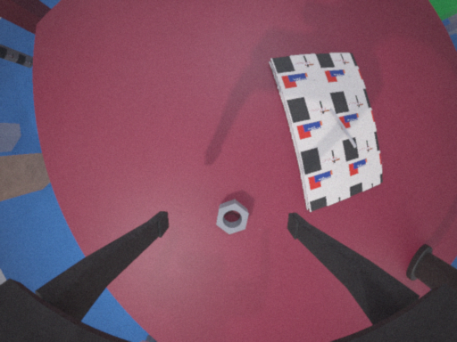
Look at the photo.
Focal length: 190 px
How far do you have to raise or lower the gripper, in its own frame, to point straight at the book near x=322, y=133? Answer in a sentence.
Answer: Seen from the wrist camera, the book near x=322, y=133 sits off the gripper axis vertically, at 77 millimeters up.
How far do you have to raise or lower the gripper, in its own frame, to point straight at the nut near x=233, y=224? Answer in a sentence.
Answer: Seen from the wrist camera, the nut near x=233, y=224 sits off the gripper axis vertically, at 28 millimeters down.
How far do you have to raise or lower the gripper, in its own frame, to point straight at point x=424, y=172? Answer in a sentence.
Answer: Seen from the wrist camera, point x=424, y=172 sits off the gripper axis vertically, at 29 millimeters up.
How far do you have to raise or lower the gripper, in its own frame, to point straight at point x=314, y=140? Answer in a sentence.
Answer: Seen from the wrist camera, point x=314, y=140 sits off the gripper axis vertically, at 69 millimeters up.
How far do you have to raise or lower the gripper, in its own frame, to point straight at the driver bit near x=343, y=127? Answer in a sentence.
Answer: Seen from the wrist camera, the driver bit near x=343, y=127 sits off the gripper axis vertically, at 86 millimeters up.
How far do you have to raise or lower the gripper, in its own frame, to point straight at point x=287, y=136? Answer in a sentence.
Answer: Seen from the wrist camera, point x=287, y=136 sits off the gripper axis vertically, at 72 millimeters up.
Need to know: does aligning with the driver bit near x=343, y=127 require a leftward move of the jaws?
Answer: No
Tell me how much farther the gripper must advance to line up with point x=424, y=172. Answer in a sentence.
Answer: The forward distance from the fingertips along the gripper's axis to point x=424, y=172 is 70 millimeters.
